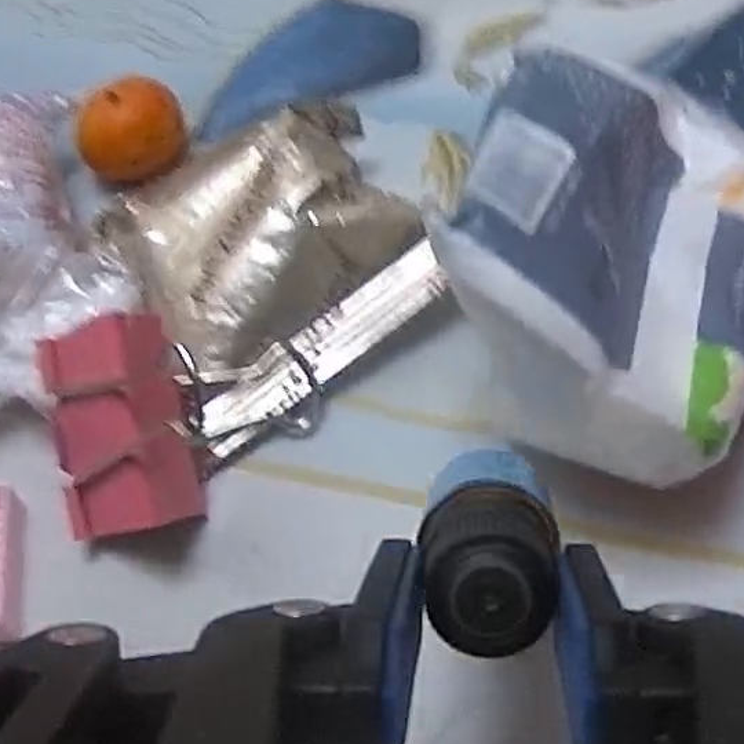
**To blur out the pink binder clip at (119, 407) for privacy, which half of the image should I blur, right or left? Return JSON.**
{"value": "left"}

**If this photo were mirrored side-to-side, on which side of centre would the pink binder clip be: left or right? Return JSON.**
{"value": "right"}

